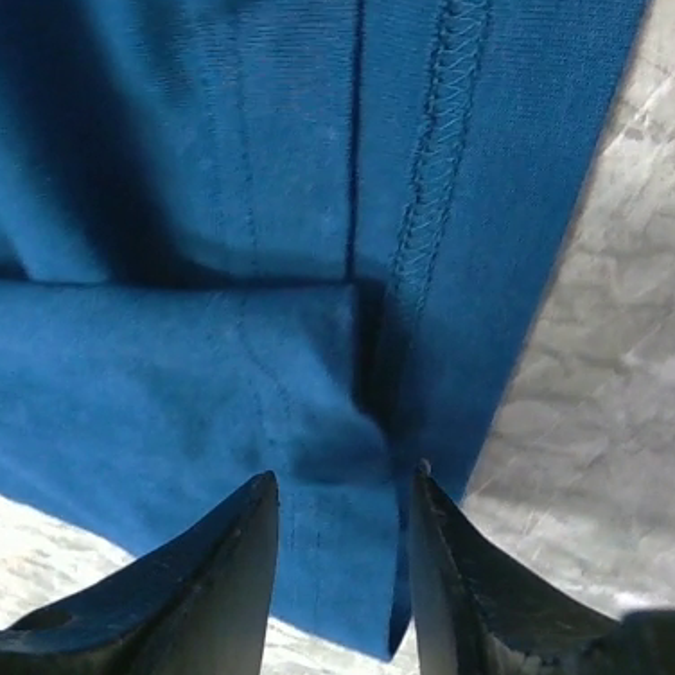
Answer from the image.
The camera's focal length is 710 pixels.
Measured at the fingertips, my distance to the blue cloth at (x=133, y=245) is 6 centimeters.
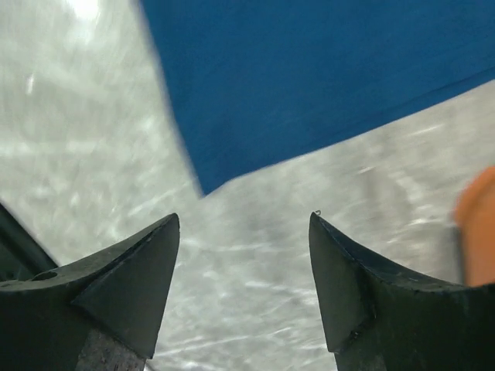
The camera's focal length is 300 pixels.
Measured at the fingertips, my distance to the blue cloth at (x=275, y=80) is 12 centimeters.
